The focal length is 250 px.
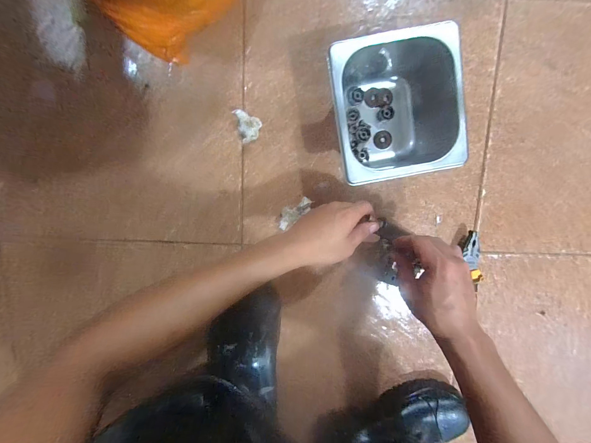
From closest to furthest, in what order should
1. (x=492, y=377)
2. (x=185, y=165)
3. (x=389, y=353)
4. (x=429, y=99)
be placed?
(x=492, y=377) < (x=429, y=99) < (x=185, y=165) < (x=389, y=353)

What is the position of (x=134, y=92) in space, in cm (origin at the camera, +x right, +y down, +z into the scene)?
(-24.9, -20.0, 38.9)

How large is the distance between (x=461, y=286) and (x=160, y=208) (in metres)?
0.440

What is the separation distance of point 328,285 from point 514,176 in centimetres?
36.5

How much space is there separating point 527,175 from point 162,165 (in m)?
0.607

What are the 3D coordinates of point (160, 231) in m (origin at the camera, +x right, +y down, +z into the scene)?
(-0.225, 0.017, 0.421)

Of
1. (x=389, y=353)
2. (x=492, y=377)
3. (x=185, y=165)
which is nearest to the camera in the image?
(x=492, y=377)

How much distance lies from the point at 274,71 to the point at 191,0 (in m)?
0.136

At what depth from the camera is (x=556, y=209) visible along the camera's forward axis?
0.435 metres

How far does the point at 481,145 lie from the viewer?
418 mm

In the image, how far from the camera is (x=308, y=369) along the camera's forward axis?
0.467m

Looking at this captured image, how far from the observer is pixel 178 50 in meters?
0.376

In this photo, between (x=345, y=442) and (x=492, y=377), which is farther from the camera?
(x=345, y=442)

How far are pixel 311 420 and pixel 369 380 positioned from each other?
125 millimetres

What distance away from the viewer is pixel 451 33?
30.7 centimetres

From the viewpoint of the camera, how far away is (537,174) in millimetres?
425

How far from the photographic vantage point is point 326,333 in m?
0.467

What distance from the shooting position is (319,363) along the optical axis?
46.9cm

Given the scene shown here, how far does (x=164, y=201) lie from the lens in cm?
41.7

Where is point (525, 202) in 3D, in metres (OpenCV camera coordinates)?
(0.395, -0.033, 0.433)

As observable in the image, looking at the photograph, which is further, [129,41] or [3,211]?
[3,211]

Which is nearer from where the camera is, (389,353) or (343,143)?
(343,143)

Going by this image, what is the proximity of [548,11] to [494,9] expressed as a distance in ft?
0.291
